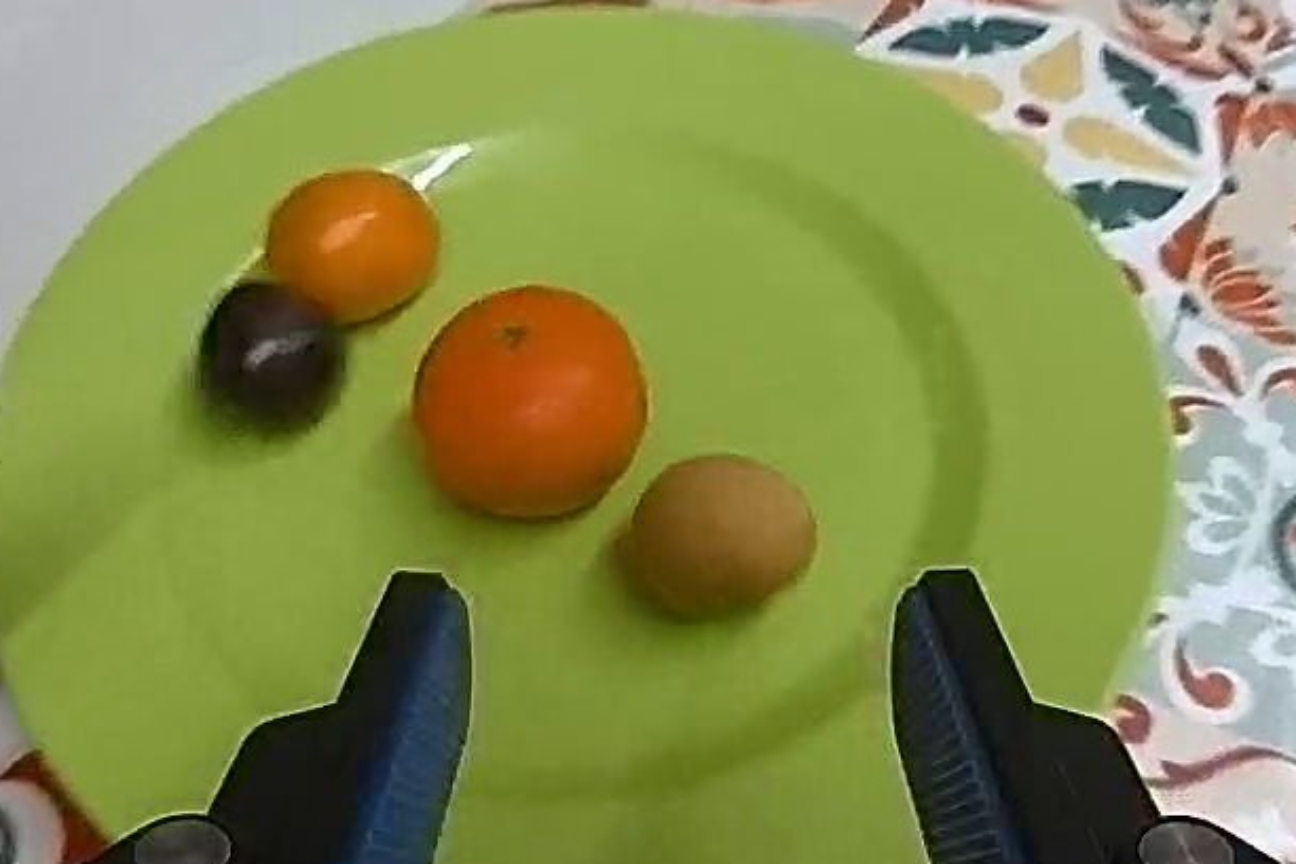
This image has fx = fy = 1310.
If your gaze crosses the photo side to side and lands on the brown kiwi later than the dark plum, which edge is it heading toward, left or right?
Right
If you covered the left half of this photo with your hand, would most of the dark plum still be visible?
No
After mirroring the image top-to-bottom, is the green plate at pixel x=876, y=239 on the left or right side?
Right
